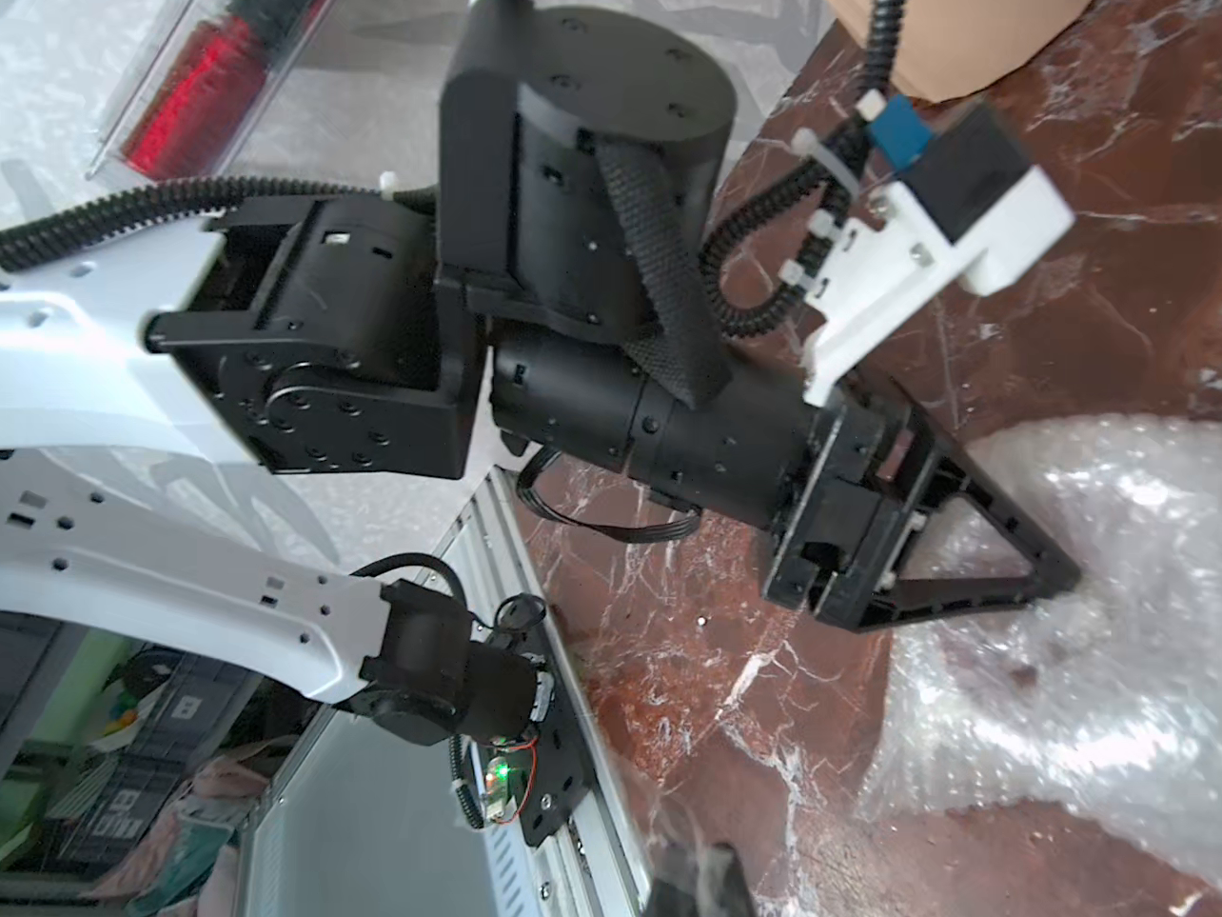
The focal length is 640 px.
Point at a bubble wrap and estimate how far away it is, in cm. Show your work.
Location: (1174, 702)
Opposite edges: (1119, 835), (1205, 424)
Apparent size = sqrt((1205 - 1119)^2 + (835 - 424)^2) = 420 px
Real size: about 11.9 cm
Distance = focal length * real size / apparent size = 640 * 11.9 / 420 = 18.1 cm
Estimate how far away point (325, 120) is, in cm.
54.7
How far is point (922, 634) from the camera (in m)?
0.231
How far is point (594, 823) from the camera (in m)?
0.423
